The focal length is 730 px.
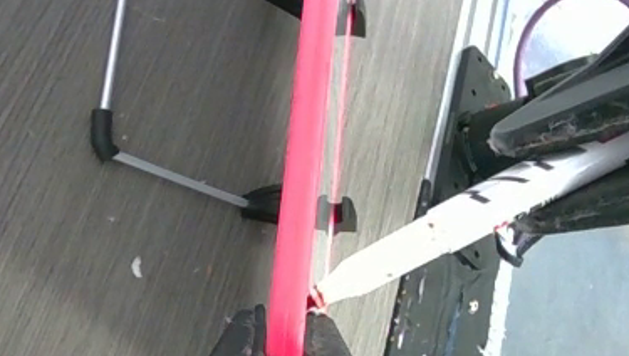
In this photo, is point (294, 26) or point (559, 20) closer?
point (294, 26)

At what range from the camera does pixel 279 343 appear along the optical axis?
11.6 centimetres

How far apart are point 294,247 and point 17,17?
284 millimetres

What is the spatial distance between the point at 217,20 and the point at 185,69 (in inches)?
1.79

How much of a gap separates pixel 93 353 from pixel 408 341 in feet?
0.799

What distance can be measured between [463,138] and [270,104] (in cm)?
20.4

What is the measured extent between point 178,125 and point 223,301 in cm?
10.0

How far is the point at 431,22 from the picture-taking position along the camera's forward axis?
0.634 metres

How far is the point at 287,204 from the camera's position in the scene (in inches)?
4.67

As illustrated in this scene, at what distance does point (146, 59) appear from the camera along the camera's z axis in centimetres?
39.9

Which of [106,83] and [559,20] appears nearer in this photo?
[106,83]

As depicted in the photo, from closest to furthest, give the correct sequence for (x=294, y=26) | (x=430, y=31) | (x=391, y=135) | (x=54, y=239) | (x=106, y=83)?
(x=54, y=239) < (x=106, y=83) < (x=294, y=26) < (x=391, y=135) < (x=430, y=31)

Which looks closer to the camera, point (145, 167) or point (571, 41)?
point (145, 167)

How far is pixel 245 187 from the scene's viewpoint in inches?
16.83

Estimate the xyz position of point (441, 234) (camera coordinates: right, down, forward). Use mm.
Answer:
(25, 11, 144)

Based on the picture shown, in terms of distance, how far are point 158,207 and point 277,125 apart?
112mm

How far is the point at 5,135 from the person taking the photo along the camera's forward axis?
0.328m

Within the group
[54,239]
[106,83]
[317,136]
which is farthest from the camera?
[106,83]

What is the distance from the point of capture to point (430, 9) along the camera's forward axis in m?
0.636

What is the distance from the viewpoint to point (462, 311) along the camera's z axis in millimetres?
556

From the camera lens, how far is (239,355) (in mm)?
113

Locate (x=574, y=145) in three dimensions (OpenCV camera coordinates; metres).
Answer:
(0.052, -0.006, 0.149)

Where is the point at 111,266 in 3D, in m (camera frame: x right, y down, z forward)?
(-0.100, 0.043, 0.349)
